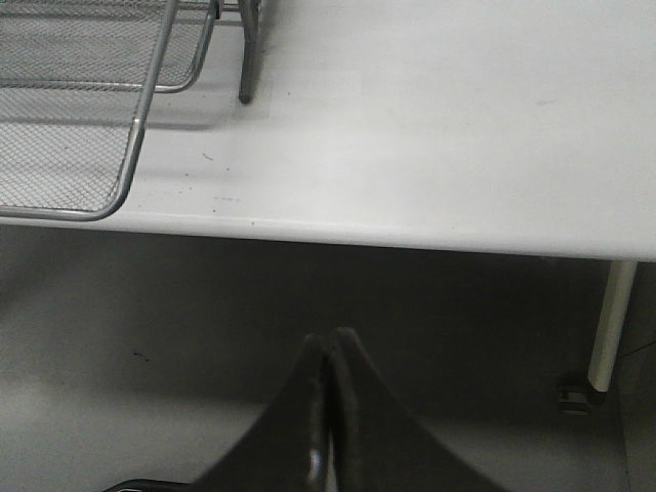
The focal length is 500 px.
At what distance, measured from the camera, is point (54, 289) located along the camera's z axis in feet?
3.830

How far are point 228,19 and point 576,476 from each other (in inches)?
37.25

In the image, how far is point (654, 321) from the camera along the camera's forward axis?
774 millimetres

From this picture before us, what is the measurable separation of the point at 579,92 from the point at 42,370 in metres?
1.136

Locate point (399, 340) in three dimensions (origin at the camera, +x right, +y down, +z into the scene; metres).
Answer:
(0.155, 0.222, 1.053)

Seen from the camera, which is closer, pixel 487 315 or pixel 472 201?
pixel 472 201

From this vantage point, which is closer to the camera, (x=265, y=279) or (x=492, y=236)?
(x=492, y=236)

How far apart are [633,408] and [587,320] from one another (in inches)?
8.31

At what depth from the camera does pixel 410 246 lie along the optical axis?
1.217ft

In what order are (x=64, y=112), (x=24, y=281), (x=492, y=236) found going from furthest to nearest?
(x=24, y=281) > (x=64, y=112) > (x=492, y=236)

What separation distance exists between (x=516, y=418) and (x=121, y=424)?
2.561 feet

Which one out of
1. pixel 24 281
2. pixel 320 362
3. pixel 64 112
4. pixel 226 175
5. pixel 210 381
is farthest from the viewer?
pixel 24 281

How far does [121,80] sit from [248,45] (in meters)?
0.109

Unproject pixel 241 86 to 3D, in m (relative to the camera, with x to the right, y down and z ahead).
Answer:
(-0.070, -0.124, 0.425)

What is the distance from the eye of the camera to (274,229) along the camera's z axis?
37.6cm

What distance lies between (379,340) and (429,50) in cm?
72.9

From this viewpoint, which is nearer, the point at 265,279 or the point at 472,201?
the point at 472,201

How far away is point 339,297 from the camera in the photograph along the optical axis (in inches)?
43.23

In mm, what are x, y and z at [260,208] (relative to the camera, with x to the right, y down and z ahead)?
(-49, -19, 382)

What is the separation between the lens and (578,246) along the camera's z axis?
0.357m

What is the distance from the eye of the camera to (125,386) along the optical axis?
1064 mm

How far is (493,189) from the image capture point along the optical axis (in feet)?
1.236

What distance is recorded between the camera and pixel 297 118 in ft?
1.363
